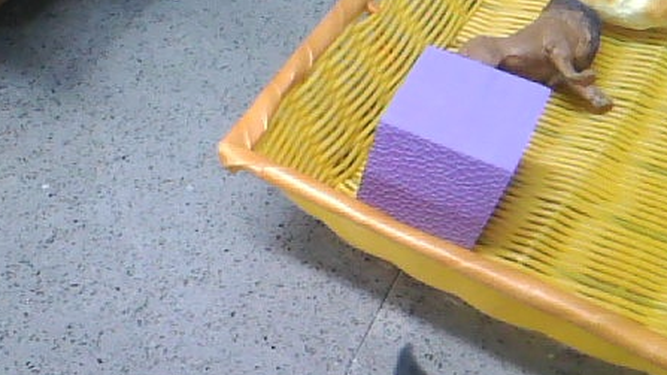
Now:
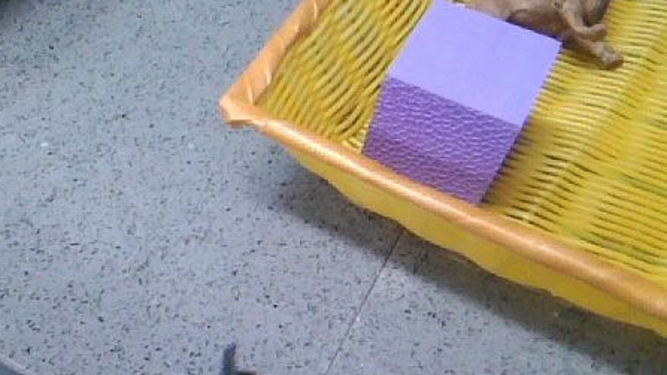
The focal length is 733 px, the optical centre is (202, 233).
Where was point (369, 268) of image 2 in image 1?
[366, 309]
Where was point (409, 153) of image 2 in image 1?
[404, 196]
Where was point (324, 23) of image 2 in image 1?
[319, 69]
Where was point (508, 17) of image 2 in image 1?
[498, 63]
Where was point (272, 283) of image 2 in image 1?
[269, 324]
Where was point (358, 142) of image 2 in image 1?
[354, 185]
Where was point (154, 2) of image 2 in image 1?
[154, 46]
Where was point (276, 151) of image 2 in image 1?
[274, 193]
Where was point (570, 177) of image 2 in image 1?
[563, 219]
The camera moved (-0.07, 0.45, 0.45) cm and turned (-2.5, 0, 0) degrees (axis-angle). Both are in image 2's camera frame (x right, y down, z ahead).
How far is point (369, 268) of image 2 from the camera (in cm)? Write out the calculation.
In image 1: (366, 309)
Lens distortion: small
Corrected for the turn = (366, 309) rotated by (2.5, 0, 0) degrees = (365, 277)
Shift in y = 277 - 268 = 9 px, too small to triangulate
Estimated depth ~ 34.8 cm
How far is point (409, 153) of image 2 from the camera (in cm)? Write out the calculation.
In image 1: (404, 196)
Lens distortion: small
Corrected for the turn = (404, 196) rotated by (2.5, 0, 0) degrees = (405, 164)
Shift in y = 164 - 153 = 11 px
Pixels from centre = 164 - 233 = -69 px
Depth = (focal length * move down - pixels from centre * move ahead) / shift = (733 * 0.45 - (-69) * 0.45) / 11 = (329.85 - (-31.05)) / 11 = 360.9 / 11 = 32.8 cm
